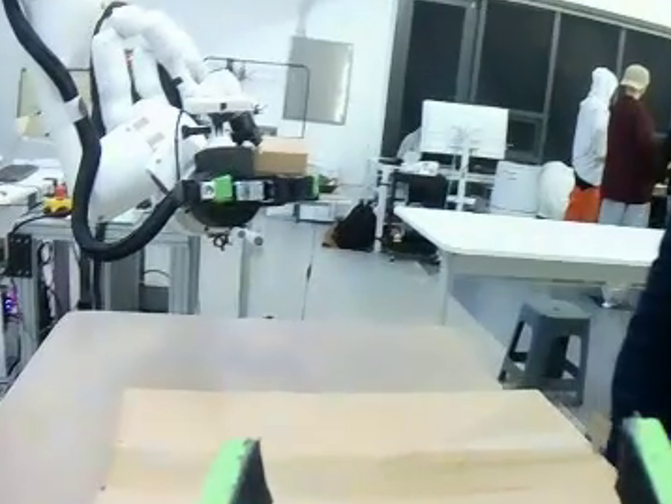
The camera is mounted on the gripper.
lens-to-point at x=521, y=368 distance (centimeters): 274
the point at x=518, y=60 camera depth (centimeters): 491
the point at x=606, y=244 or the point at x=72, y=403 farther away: point at x=606, y=244
